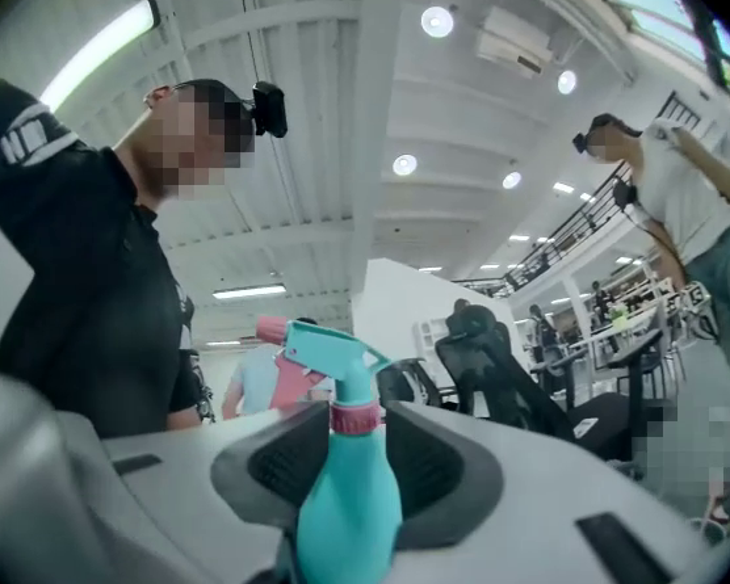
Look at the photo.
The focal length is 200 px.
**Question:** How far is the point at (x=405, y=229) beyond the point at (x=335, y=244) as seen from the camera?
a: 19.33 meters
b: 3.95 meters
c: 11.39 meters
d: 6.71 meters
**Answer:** b

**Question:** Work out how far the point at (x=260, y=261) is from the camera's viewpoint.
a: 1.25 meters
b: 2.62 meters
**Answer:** b

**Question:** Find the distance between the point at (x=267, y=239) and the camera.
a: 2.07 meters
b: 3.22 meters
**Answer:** a

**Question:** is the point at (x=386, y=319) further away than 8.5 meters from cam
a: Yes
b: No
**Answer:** b

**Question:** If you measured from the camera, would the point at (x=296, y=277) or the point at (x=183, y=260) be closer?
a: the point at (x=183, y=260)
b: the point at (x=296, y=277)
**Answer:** a

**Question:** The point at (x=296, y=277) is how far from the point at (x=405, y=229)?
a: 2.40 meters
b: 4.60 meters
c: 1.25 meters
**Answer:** b

